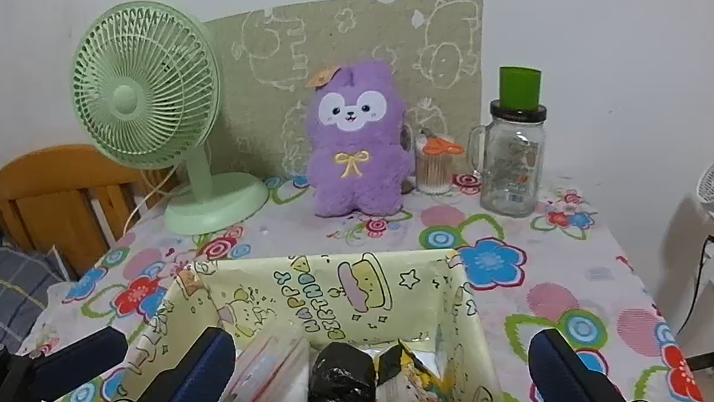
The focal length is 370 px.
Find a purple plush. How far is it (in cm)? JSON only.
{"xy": [359, 166], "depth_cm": 45.5}
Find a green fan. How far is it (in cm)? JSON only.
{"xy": [144, 85], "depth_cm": 32.1}
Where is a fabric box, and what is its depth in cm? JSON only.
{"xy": [369, 300], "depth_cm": 25.1}
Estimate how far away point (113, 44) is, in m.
0.29
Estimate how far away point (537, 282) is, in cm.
34.9
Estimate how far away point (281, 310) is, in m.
0.25
